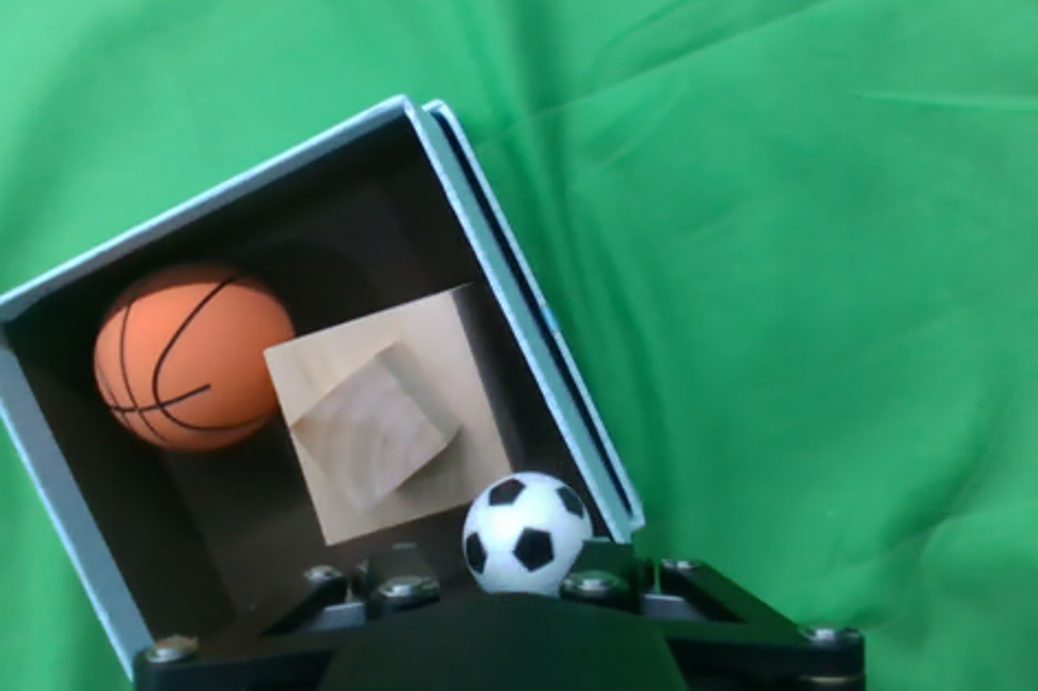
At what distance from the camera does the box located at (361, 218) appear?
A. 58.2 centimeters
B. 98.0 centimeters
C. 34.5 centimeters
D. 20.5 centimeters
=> C. 34.5 centimeters
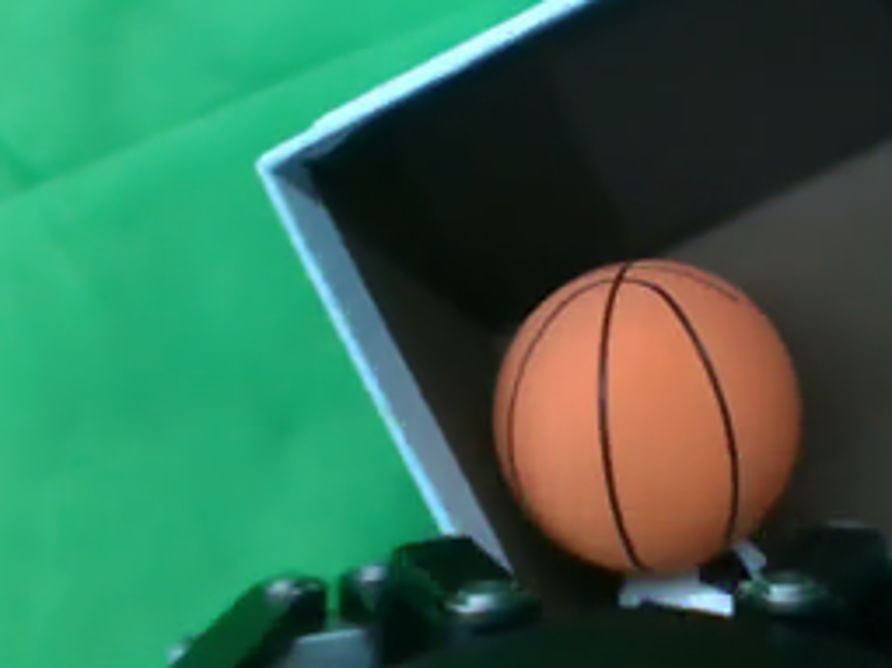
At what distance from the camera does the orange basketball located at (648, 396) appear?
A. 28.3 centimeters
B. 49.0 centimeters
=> A. 28.3 centimeters
